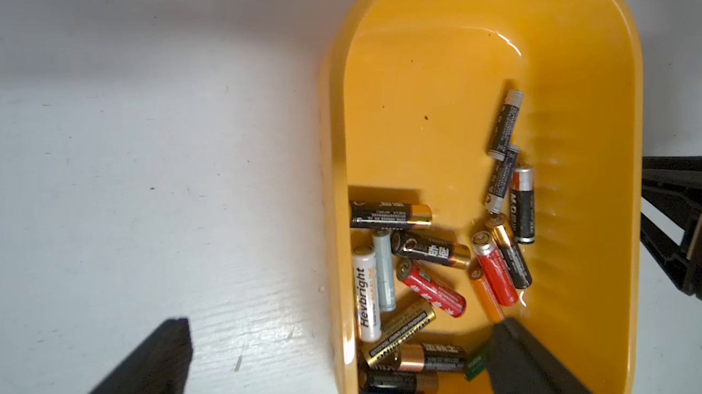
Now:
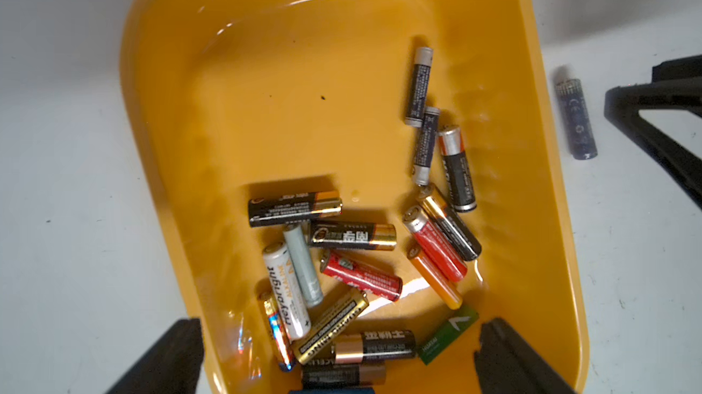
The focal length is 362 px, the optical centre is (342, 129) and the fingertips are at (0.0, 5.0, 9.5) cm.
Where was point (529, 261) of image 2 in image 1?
[579, 294]
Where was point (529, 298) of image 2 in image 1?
[571, 325]
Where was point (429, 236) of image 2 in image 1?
[495, 261]
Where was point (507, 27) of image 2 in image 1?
[612, 91]
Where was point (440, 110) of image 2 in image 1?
[519, 149]
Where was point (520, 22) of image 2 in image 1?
[630, 88]
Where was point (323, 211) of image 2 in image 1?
[417, 222]
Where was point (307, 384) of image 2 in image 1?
[371, 387]
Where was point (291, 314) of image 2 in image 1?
[370, 317]
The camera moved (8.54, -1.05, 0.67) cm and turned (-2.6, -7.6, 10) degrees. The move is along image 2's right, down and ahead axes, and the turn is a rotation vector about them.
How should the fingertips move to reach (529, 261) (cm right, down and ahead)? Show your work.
Match in image 1: (579, 294)
Lens distortion: small
Without the rotation = (579, 294) rotated by (2.6, 7.6, -10) degrees = (676, 240)
Disparity in x = 676 − 529 = 147 px
Pixels from centre = 676 − 342 = 334 px
Depth = (focal length × move right − pixels from centre × move ahead) / disparity = (362 × 8.54 − 334 × 0.67) / 147 = (3091.48 − 223.78) / 147 = 2867.7 / 147 = 19.5 cm
Right of the camera ≈ 10.1 cm
Down from the camera ≈ 6.7 cm
From the fingertips = (right, down, depth) − fingertips = (10.1, 6.7, 19.5) − (0.0, 5.0, 9.5) = (10.1, 1.7, 10.0) cm
Would the fingertips close on that exact spot? no
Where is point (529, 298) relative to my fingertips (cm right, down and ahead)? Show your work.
Match in image 1: (571, 325)
Lens distortion: small
Without the rotation = (571, 325) rotated by (2.6, 7.6, -10) degrees = (672, 274)
Disparity in x = 672 − 529 = 143 px
Pixels from centre = 672 − 342 = 330 px
Depth = (focal length × move right − pixels from centre × move ahead) / disparity = (362 × 8.54 − 330 × 0.67) / 143 = (3091.48 − 221.1) / 143 = 2870.38 / 143 = 20.1 cm
Right of the camera ≈ 10.4 cm
Down from the camera ≈ 8.8 cm
From the fingertips = (right, down, depth) − fingertips = (10.4, 8.8, 20.1) − (0.0, 5.0, 9.5) = (10.4, 3.8, 10.6) cm
Would the fingertips close on that exact spot? no
